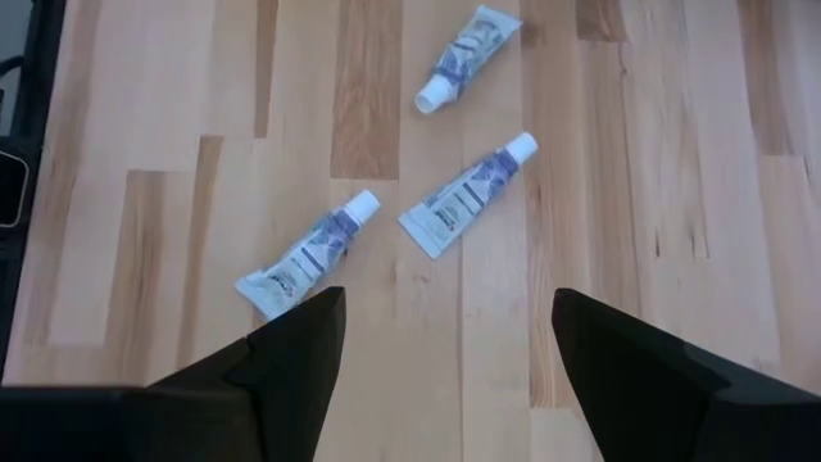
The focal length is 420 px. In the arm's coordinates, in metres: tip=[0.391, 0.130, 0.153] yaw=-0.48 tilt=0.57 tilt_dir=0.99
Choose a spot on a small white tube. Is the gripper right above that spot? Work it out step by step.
Small white tube: at (491, 26)
Going straight down, the gripper lands at: (410, 313)
Error right in the image: about 0.054 m
Error up in the image: about 0.196 m
Image right, in the arm's axes = (cos(yaw), sin(yaw)) = (cos(-0.48), sin(-0.48)) = (0.887, -0.462)
Image up, in the arm's axes = (-sin(yaw), cos(yaw)) = (0.462, 0.887)
Move = error right * image right + error up * image up = 0.054 * (0.887, -0.462) + 0.196 * (0.462, 0.887) = (0.138, 0.149) m
New position = tip + move = (0.391, 0.130) + (0.138, 0.149) = (0.529, 0.279) m
Distance to move = sqrt(0.138^2 + 0.149^2) = 0.203 m
Lined up (within 0.02 m)? 0.203 >= 0.02, so no
